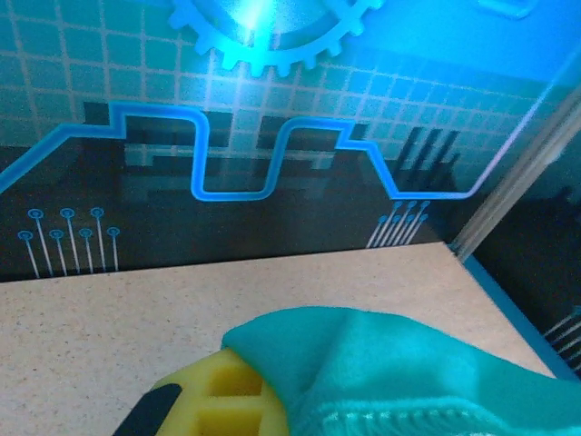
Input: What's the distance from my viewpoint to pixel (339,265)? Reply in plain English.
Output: The scene depth at pixel (339,265) is 722 millimetres.
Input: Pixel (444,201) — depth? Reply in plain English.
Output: Pixel (444,201) is at a depth of 757 millimetres.
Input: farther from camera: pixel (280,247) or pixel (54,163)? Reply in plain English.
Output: Measured from the camera, the farther of pixel (280,247) and pixel (54,163) is pixel (280,247).
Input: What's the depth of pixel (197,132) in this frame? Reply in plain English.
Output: Pixel (197,132) has a depth from the camera of 469 millimetres.
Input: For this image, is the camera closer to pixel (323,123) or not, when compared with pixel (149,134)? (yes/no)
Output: No.
